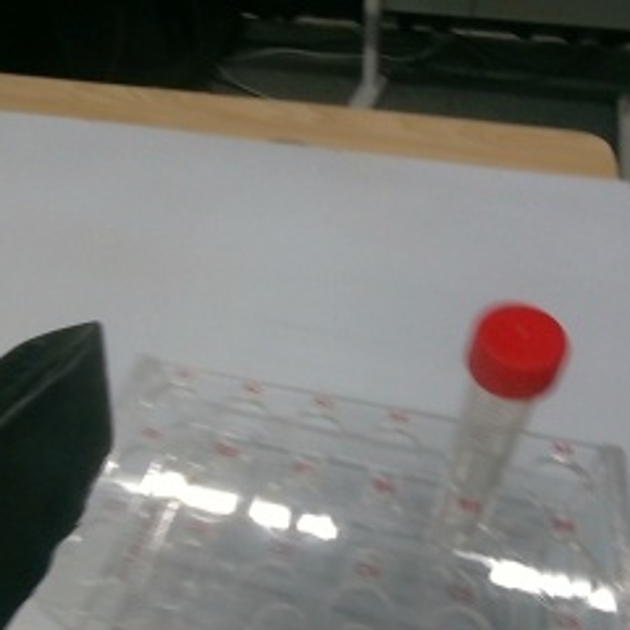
The red cap at (x=518, y=345) is approximately 0.018 metres in width.
In this image, the depth of the red cap at (x=518, y=345) is roughly 0.122 metres.
